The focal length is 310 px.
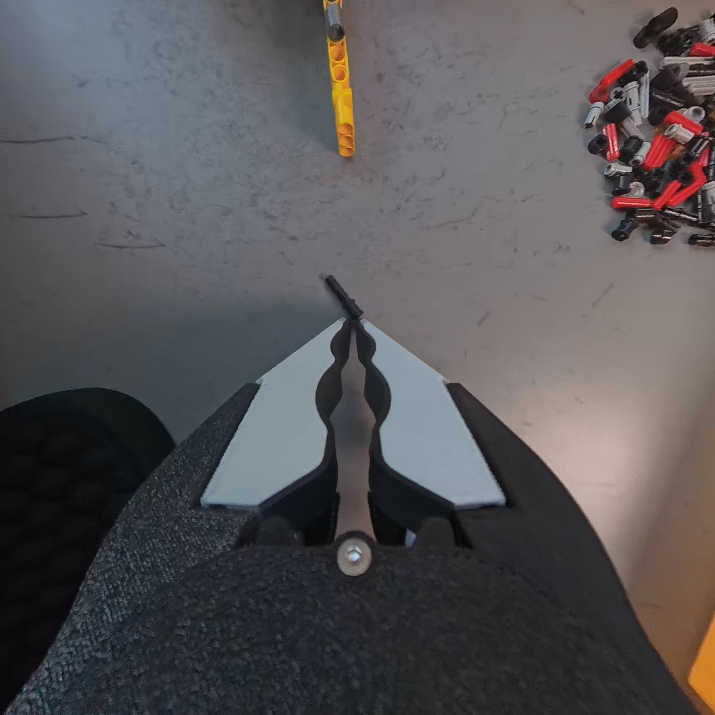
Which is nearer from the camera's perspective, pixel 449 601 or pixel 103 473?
pixel 449 601

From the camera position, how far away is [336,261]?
0.15 m

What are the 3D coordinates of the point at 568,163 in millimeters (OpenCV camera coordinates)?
(103, -95, 153)

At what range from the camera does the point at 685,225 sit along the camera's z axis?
15.3 centimetres

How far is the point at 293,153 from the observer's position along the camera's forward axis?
0.501 ft

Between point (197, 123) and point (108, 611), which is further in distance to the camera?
point (197, 123)

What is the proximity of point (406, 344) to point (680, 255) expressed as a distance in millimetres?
141

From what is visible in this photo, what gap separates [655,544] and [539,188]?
186 mm

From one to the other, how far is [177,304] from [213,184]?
62mm

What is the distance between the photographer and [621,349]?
0.16m

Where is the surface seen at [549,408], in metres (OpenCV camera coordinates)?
(0.095, 0.025, 0.157)

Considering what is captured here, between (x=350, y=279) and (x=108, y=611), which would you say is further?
(x=350, y=279)

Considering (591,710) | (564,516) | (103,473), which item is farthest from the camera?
(103,473)

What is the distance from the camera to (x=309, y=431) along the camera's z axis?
80 mm

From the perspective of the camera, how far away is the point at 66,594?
13.9 centimetres

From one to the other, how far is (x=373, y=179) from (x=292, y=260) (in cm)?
5.6

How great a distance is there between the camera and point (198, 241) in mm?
154

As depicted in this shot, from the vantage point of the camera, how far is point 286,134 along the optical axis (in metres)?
0.15

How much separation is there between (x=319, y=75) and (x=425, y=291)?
11.8 centimetres

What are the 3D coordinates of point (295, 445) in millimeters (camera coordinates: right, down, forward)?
(-15, 21, 76)

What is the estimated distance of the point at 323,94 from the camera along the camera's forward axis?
0.498 ft

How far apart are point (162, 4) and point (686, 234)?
0.916ft

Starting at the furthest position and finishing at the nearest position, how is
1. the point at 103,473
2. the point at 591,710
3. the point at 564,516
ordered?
the point at 103,473, the point at 564,516, the point at 591,710
